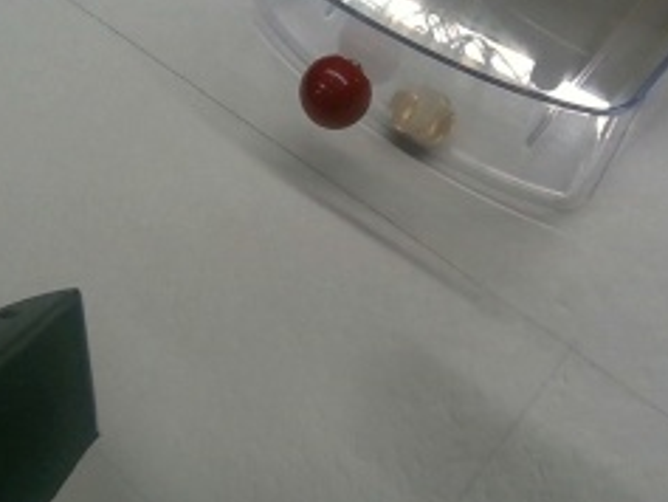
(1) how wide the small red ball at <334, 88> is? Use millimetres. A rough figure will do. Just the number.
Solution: 16
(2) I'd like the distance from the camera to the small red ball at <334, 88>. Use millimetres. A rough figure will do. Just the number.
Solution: 143
